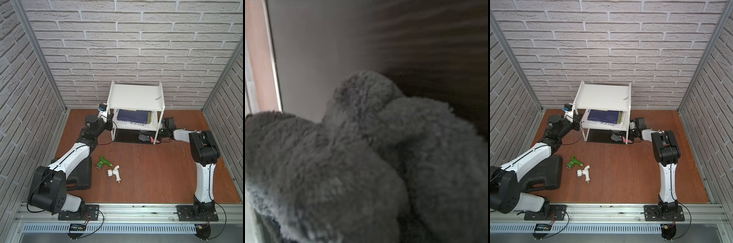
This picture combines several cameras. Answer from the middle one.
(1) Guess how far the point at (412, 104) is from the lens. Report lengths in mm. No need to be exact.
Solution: 74 millimetres or so.
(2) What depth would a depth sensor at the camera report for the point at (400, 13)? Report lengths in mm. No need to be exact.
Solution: It's 75 millimetres away.
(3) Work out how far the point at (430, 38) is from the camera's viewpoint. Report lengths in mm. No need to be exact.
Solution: It's roughly 68 millimetres from the lens.
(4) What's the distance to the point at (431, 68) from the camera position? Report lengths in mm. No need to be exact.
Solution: Its depth is about 72 millimetres.
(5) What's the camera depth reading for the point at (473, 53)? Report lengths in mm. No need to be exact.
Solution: Around 58 millimetres.
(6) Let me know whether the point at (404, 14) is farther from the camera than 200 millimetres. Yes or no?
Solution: No
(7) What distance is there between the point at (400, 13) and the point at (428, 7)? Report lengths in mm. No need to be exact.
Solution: Straight line: 13 millimetres.
